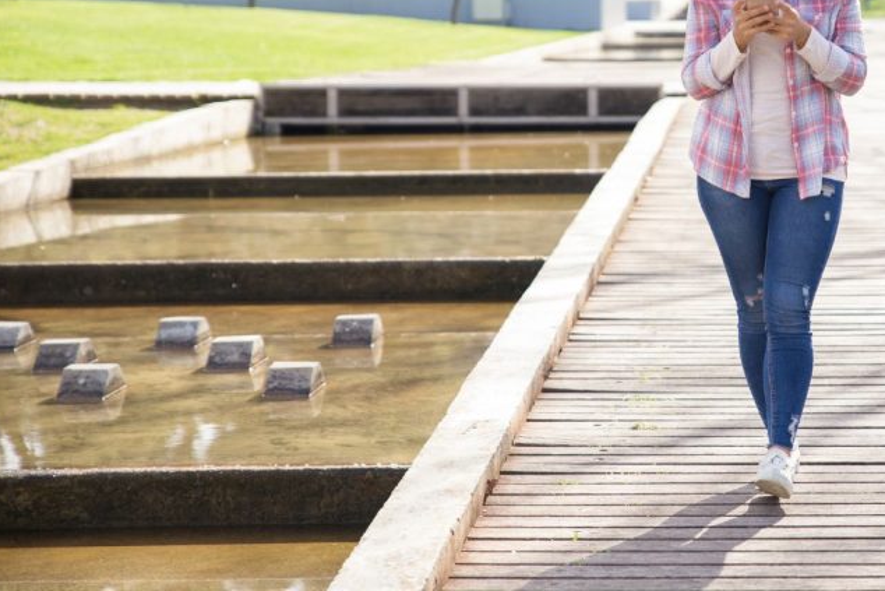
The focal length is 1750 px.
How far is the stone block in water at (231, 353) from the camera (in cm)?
971.1
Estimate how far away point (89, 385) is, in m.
9.02
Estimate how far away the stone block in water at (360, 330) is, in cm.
1030.5
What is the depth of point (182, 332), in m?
10.34
